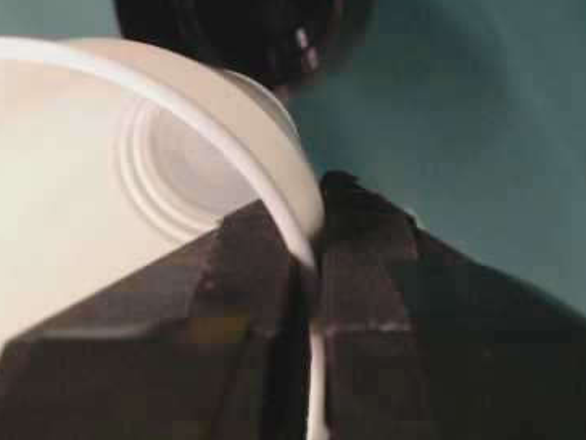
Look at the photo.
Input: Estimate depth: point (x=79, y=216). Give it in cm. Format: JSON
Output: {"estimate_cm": 15.7}
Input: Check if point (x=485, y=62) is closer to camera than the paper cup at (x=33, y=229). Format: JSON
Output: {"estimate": false}
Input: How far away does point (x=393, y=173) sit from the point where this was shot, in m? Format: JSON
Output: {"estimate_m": 0.361}
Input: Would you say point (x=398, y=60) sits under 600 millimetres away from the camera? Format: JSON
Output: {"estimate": true}
